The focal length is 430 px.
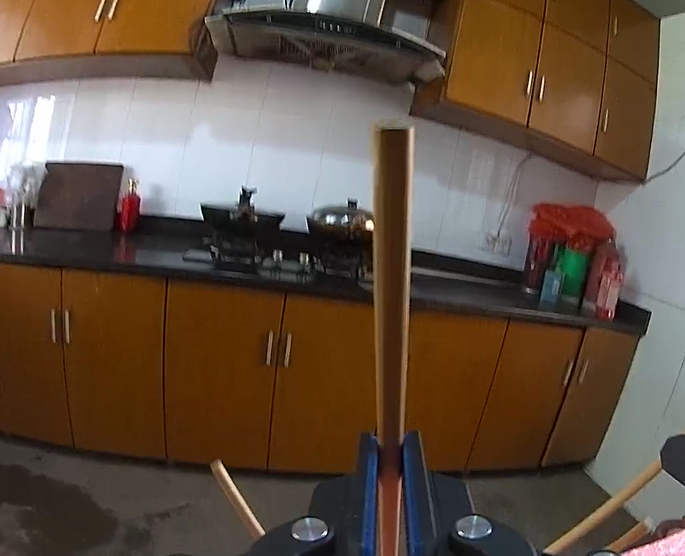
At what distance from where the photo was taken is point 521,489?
5.197ft

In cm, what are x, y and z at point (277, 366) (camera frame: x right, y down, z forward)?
(-21.7, 28.3, 137.7)

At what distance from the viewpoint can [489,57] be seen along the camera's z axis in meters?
1.482

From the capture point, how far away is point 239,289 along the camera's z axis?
1308 mm

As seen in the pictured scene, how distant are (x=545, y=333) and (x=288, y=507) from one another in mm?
1157

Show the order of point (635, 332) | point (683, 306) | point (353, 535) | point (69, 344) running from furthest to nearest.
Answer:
point (635, 332)
point (683, 306)
point (69, 344)
point (353, 535)

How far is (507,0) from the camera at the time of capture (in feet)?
4.706

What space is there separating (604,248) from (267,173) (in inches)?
62.20

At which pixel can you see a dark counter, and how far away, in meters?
(112,252), 1.337 meters

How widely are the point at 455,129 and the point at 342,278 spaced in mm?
985

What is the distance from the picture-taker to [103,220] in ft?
5.418

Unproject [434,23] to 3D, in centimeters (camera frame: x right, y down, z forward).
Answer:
(37.6, -117.9, 168.4)

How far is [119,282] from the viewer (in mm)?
1235

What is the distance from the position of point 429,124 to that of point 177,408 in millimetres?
1589

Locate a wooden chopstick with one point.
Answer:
[392,304]

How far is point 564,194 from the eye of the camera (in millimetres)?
2053

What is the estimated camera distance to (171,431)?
1362 mm

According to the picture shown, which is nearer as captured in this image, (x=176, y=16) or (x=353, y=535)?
(x=353, y=535)

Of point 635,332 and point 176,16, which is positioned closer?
point 176,16
